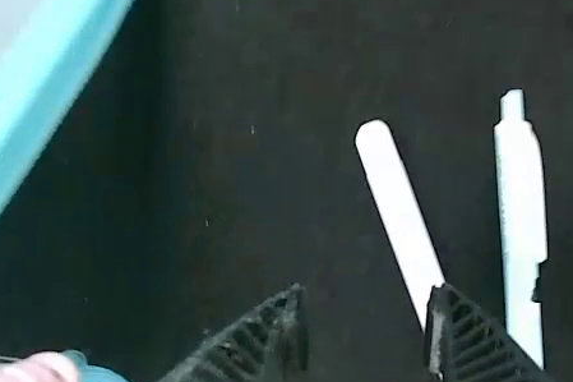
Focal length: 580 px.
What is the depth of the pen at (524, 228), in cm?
21.1
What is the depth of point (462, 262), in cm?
20.7
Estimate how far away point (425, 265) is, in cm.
20.3
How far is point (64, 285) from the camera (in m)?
0.199
